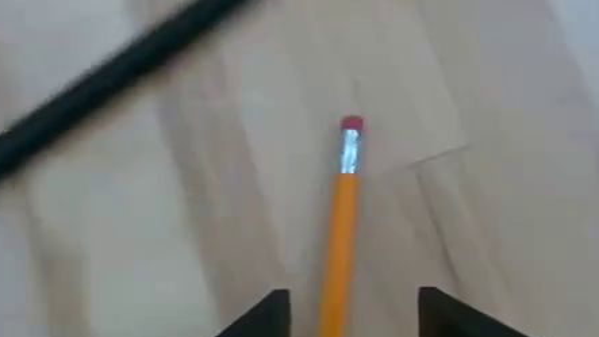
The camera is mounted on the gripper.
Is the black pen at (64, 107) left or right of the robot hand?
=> Left.
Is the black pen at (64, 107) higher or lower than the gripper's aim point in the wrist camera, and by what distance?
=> Up 4.4 cm.
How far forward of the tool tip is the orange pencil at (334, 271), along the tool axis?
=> 2.5 cm.
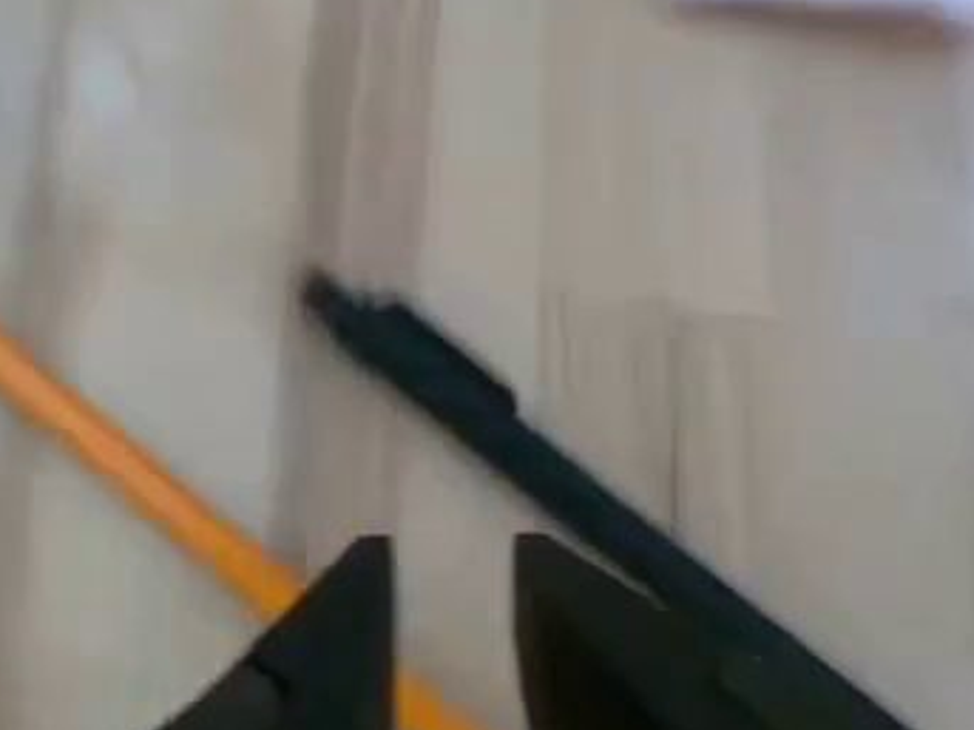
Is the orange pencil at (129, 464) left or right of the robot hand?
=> Left.
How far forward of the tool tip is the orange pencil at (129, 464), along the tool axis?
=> 4.3 cm.
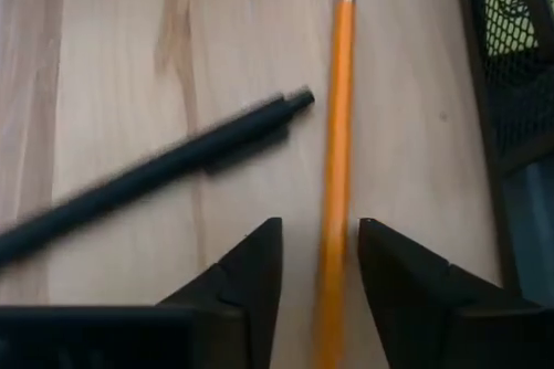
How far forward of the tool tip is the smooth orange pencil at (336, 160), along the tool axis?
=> 0.7 cm.
